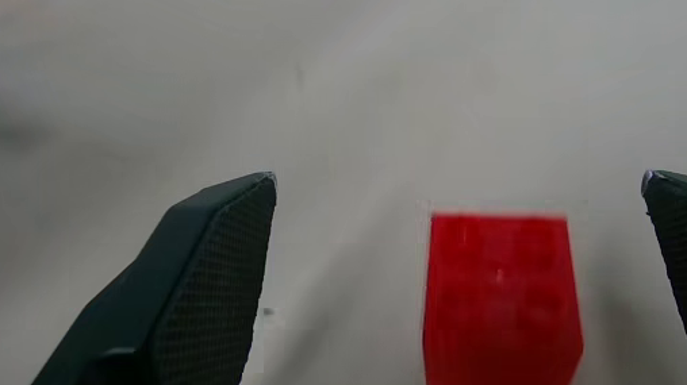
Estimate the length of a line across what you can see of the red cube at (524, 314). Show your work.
Actual size ≈ 2.9 cm
Opposite edges: (425, 313), (579, 316)
Size in pixels = √((579 - 425)² + (316 - 313)²) = 154 px
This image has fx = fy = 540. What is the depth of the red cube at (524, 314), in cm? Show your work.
Depth = focal length · actual size / size in pixels = 540 · 2.9 / 154 = 10.2 cm
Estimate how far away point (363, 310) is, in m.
0.136
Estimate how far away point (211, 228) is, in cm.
7.2
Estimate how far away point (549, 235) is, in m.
0.112
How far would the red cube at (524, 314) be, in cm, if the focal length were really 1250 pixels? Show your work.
Depth = focal length · actual size / size in pixels = 1250 · 2.9 / 154 = 23.5 cm
